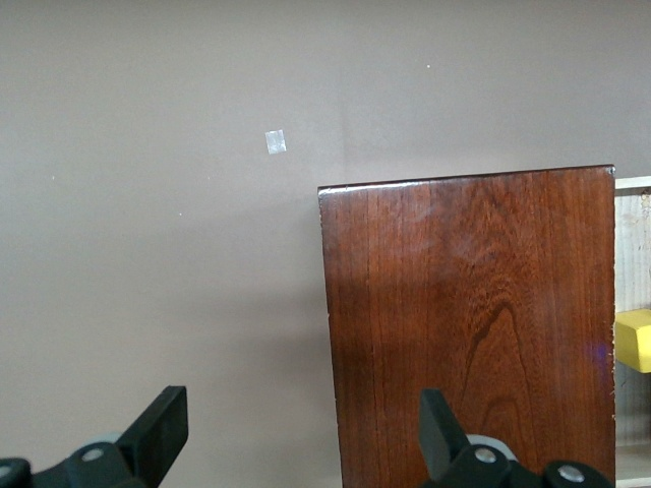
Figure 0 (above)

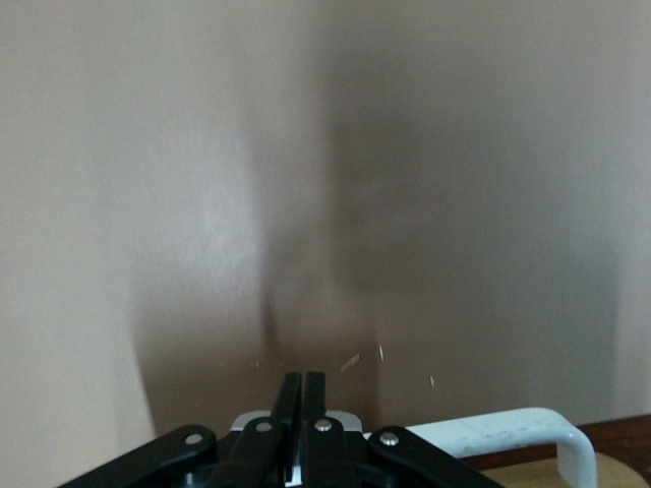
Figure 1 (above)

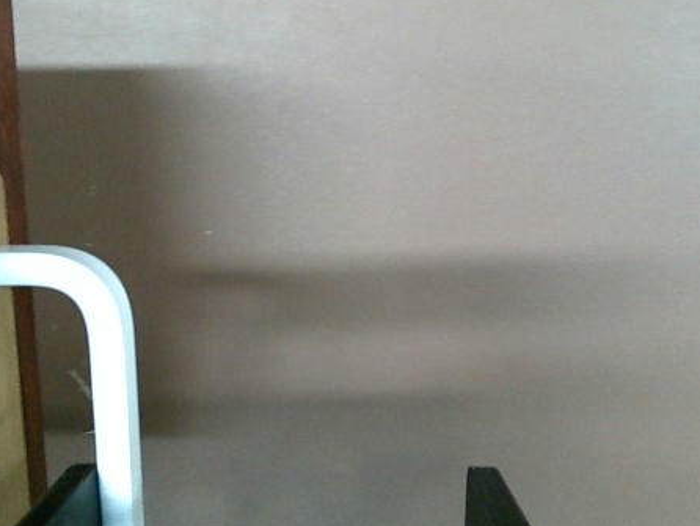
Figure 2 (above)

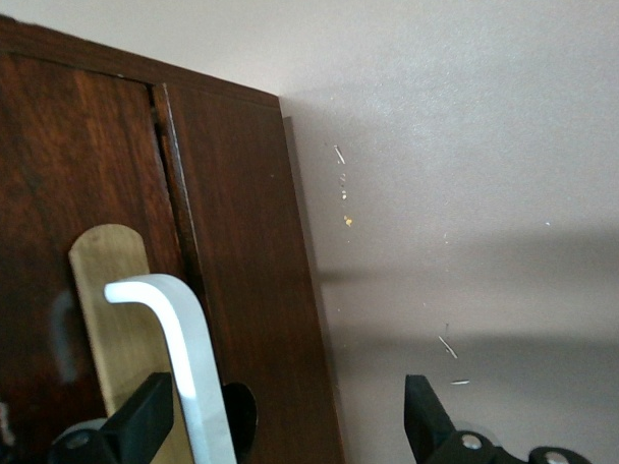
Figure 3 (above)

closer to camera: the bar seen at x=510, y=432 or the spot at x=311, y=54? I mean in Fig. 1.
The bar seen at x=510, y=432, by the look of it.
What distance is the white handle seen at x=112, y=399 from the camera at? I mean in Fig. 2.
Looks like 14 centimeters.
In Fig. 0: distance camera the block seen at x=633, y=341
Roughly 40 centimeters from the viewpoint.
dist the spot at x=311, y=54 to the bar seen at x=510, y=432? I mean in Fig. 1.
Close to 23 centimeters.
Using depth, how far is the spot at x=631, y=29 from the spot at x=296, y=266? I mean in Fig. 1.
About 27 centimeters.
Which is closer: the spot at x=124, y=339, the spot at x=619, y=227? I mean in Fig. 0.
The spot at x=619, y=227 is the nearer one.
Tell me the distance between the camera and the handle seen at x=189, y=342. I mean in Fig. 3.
13 centimeters, roughly.
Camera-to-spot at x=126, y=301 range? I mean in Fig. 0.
I'd estimate 56 centimeters.
